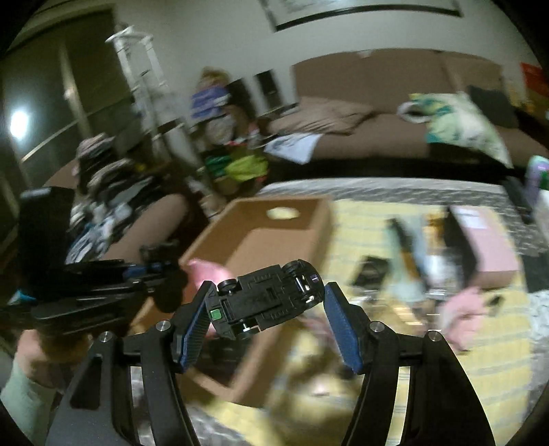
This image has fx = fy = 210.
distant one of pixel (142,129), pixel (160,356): Pixel (142,129).
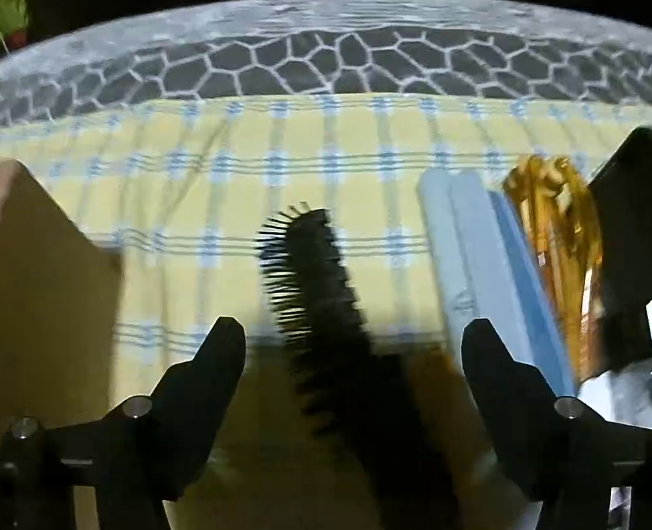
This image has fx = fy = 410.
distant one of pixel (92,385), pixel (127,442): Pixel (92,385).
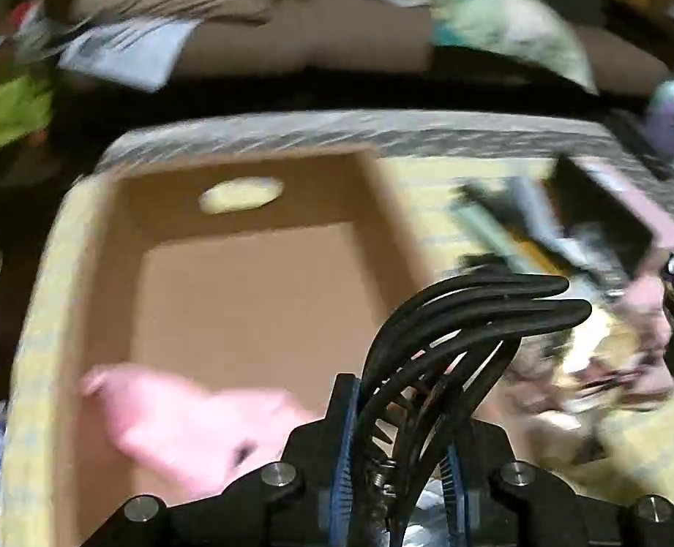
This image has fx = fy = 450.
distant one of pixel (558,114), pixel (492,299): Pixel (558,114).
